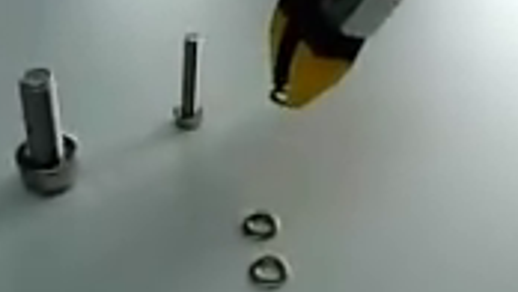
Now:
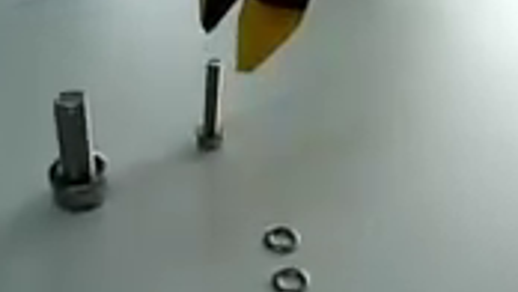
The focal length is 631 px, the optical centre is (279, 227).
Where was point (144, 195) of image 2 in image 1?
[118, 177]
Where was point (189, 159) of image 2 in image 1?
[165, 140]
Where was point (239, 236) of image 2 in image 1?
[218, 222]
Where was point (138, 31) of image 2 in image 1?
[118, 5]
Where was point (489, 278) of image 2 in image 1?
[481, 269]
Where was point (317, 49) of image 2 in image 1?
hidden
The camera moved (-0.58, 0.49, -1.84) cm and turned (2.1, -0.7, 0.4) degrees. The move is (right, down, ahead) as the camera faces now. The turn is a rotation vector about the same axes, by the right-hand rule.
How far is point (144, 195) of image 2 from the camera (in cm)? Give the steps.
In image 1: (118, 177)
Lens distortion: small
Corrected for the turn = (118, 177) rotated by (-2.1, 0.7, -0.4) degrees = (126, 201)
Parallax in x = 126 − 144 = -18 px
Pixels from centre = 126 − 279 = -153 px
Depth = (focal length × move right − pixels from centre × move ahead) ÷ parallax = (631 × (-0.58) − (-153) × (-1.84)) ÷ (-18) = (-365.98 − 281.52) ÷ (-18) = -647.5 ÷ (-18) = 36.0 cm
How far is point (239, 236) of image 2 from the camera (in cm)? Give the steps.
In image 1: (218, 222)
Lens distortion: small
Corrected for the turn = (218, 222) rotated by (-2.1, 0.7, -0.4) degrees = (226, 246)
Parallax in x = 226 − 239 = -13 px
Pixels from centre = 226 − 279 = -53 px
Depth = (focal length × move right − pixels from centre × move ahead) ÷ parallax = (631 × (-0.58) − (-53) × (-1.84)) ÷ (-13) = (-365.98 − 97.52) ÷ (-13) = -463.5 ÷ (-13) = 35.7 cm
